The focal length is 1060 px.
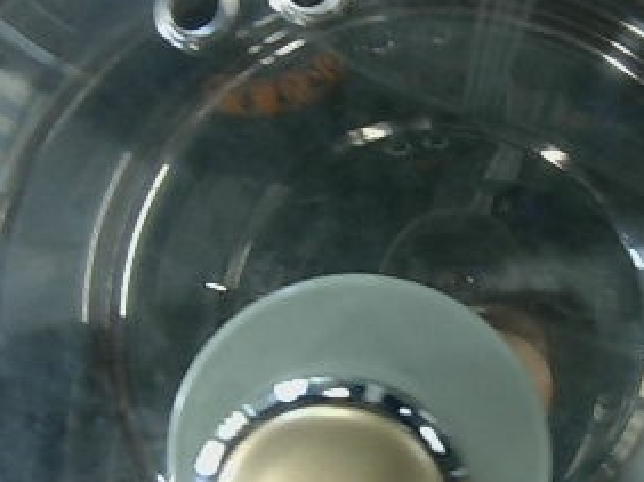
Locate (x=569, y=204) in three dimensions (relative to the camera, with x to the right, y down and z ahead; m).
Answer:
(0.068, -0.010, 0.285)

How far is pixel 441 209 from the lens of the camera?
0.972ft

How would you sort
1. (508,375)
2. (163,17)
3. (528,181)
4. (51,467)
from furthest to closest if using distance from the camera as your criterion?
(528,181)
(51,467)
(163,17)
(508,375)

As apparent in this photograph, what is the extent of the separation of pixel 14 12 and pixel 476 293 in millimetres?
140

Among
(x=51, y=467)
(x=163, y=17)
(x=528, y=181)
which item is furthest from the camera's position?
(x=528, y=181)

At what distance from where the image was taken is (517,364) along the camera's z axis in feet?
0.553

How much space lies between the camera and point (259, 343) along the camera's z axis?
0.171 meters

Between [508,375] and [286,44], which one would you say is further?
[286,44]

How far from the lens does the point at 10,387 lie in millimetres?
259

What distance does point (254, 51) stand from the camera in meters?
0.254

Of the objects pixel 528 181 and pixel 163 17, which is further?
pixel 528 181

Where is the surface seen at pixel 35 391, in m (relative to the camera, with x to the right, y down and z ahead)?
(-0.067, 0.036, 0.263)

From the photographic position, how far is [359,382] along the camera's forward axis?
0.508 feet

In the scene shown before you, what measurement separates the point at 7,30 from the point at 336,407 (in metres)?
0.121

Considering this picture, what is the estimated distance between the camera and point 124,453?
27.7cm

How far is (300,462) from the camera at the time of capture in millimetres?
150

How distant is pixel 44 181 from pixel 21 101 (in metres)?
0.021

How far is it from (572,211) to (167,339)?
0.372ft

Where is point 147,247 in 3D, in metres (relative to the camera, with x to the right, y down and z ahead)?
(-0.043, 0.002, 0.274)

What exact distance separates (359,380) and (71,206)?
0.123m

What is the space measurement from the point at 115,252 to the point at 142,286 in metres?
0.012

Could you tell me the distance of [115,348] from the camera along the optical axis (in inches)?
10.83

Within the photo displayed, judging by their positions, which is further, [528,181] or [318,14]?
[528,181]
